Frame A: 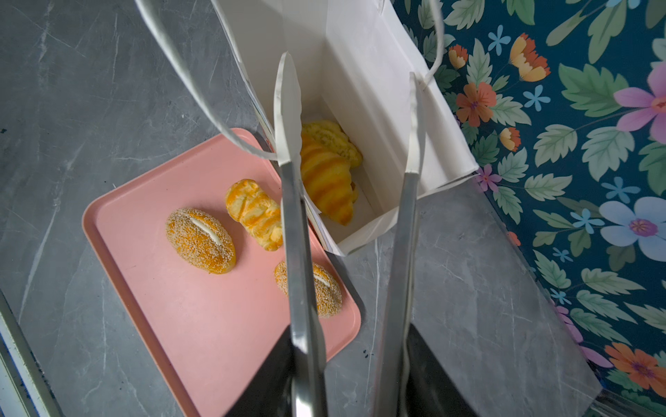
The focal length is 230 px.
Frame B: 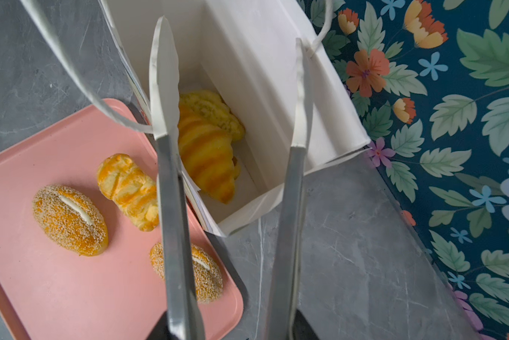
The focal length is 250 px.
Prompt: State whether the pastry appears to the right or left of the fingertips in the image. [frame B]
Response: Left.

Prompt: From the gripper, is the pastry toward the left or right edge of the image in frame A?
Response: Left.

